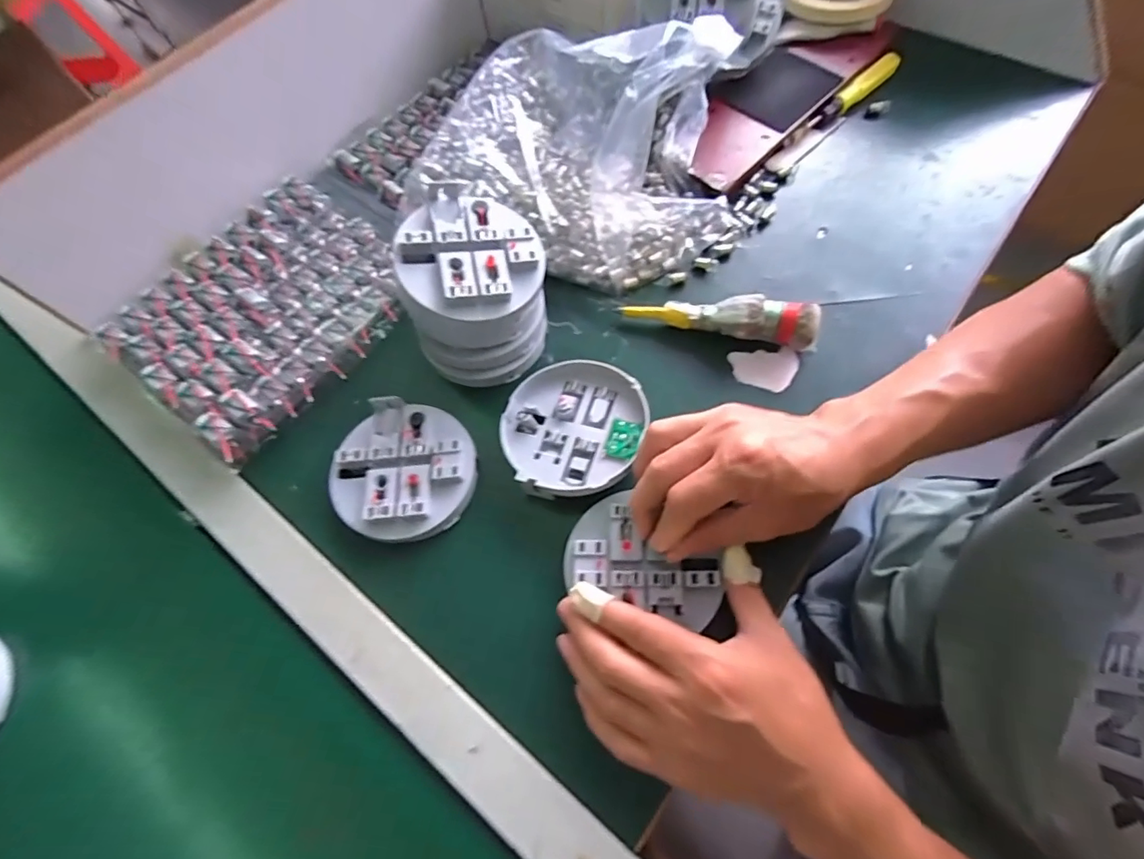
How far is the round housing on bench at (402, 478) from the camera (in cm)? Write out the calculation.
Opposite edges: (329, 469), (477, 469)
Actual span across the line of sight ≈ 10.9 cm
Apparent span = 477 - 329 = 148 px
Focal length ≈ 520 px
Distance = focal length * actual span / apparent span = 520 * 10.9 / 148 = 38.3 cm
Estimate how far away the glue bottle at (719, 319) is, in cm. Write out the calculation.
Opposite edges: (617, 308), (816, 340)
Actual span across the line of sight ≈ 15.9 cm
Apparent span = sqrt((816 - 617)^2 + (340 - 308)^2) = 202 px
Distance = focal length * actual span / apparent span = 520 * 15.9 / 202 = 40.9 cm
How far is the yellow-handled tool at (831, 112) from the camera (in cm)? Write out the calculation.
Opposite edges: (773, 173), (897, 52)
Actual span across the line of sight ≈ 16.9 cm
Apparent span = sqrt((897 - 773)^2 + (173 - 52)^2) = 173 px
Distance = focal length * actual span / apparent span = 520 * 16.9 / 173 = 50.8 cm
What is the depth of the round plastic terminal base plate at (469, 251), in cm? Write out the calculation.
Opposite edges: (394, 252), (545, 252)
Actual span across the line of sight ≈ 10.6 cm
Apparent span = 545 - 394 = 151 px
Distance = focal length * actual span / apparent span = 520 * 10.6 / 151 = 36.5 cm
